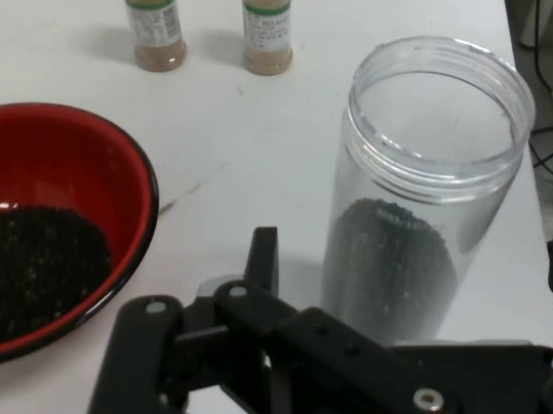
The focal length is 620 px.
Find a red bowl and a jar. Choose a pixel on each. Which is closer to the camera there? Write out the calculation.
Red bowl: at (61, 156), depth ≈ 36.5 cm
Jar: at (439, 114), depth ≈ 21.2 cm
Comparison: 21.2 < 36.5
Closer: jar
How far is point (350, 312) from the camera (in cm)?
28.3
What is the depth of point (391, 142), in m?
0.192
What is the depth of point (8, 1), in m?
0.502
